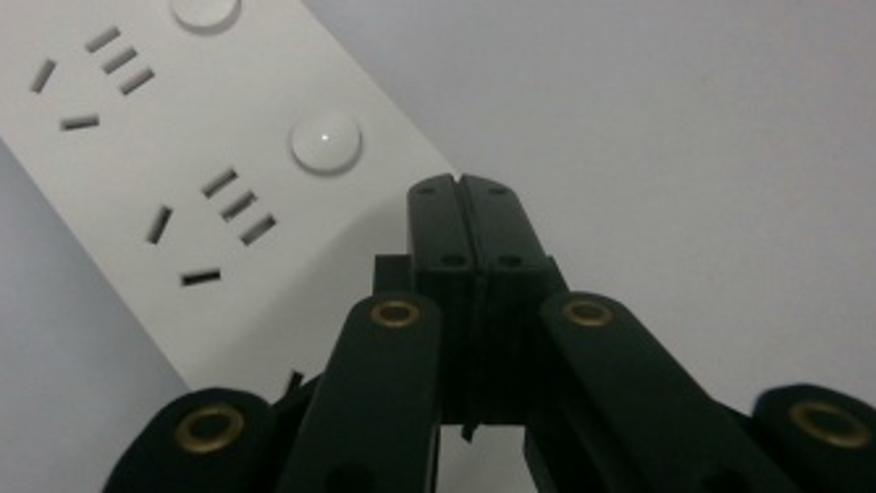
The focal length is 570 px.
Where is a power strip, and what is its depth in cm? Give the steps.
Position in the image: (219, 150)
Endpoints: (66, 220), (306, 9)
Size in the image = sqrt((306 - 66)**2 + (220 - 9)**2) = 320 px
True size ~ 6.7 cm
Distance = focal length * true size / size in the image = 570 * 6.7 / 320 = 11.9 cm
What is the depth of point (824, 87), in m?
0.166
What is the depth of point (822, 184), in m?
0.158
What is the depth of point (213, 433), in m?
0.060
